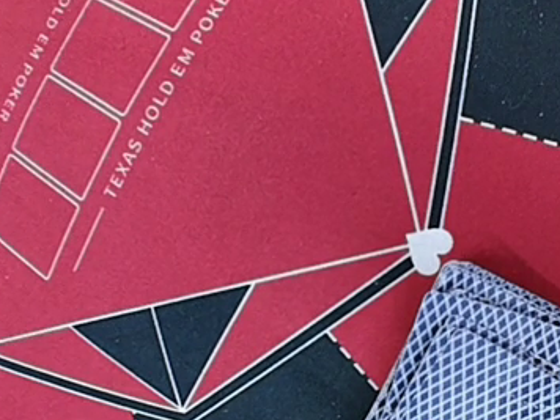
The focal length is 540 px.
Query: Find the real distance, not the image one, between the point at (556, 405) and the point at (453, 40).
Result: 0.125 m.
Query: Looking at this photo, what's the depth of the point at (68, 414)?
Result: 0.208 m.
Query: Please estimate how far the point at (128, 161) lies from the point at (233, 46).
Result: 0.058 m.
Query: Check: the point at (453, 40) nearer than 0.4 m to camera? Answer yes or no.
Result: Yes.
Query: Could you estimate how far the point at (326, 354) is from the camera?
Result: 0.183 m.
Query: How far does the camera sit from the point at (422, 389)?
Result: 0.142 m.
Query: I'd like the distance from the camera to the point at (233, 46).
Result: 0.190 m.
